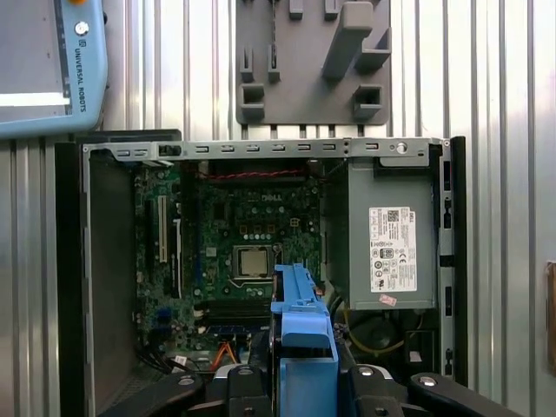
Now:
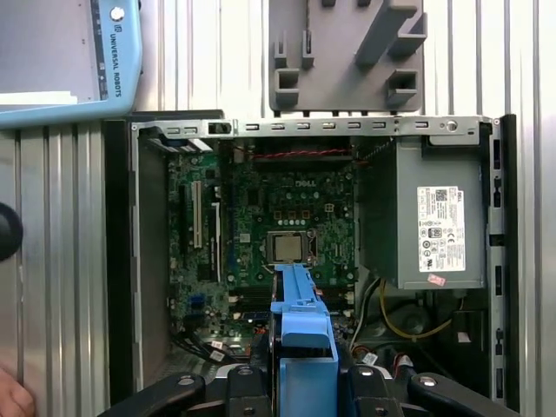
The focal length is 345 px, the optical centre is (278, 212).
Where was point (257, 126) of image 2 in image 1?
[207, 148]
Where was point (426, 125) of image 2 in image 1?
[376, 147]
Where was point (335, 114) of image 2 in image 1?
[302, 128]
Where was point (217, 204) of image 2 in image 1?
[178, 221]
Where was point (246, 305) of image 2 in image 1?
[212, 319]
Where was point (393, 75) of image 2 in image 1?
[358, 90]
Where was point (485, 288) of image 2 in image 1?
[436, 308]
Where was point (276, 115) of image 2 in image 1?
[243, 128]
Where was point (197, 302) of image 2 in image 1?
[164, 316]
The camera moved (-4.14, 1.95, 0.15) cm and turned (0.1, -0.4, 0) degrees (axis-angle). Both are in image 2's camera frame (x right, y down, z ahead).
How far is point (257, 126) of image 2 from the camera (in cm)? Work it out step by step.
In image 1: (207, 148)
Lens distortion: small
With the camera's turn undone = (207, 148) rotated by (-0.1, 0.4, 0) degrees = (210, 149)
Parallax in x = 210 - 257 = -47 px
Pixels from centre = 210 - 278 = -68 px
Depth = (focal length * move right - pixels from centre * move ahead) / parallax = (345 * (-4.14) - (-68) * 0.15) / (-47) = (-1428.3 - (-10.2)) / (-47) = -1418.1 / (-47) = 30.2 cm
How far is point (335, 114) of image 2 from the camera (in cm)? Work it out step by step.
In image 1: (302, 128)
Lens distortion: small
With the camera's turn undone = (302, 128) rotated by (-0.1, 0.4, 0) degrees = (304, 129)
Parallax in x = 304 - 335 = -31 px
Pixels from centre = 304 - 278 = 26 px
Depth = (focal length * move right - pixels from centre * move ahead) / parallax = (345 * (-4.14) - 26 * 0.15) / (-31) = (-1428.3 - 3.9) / (-31) = -1432.2 / (-31) = 46.2 cm
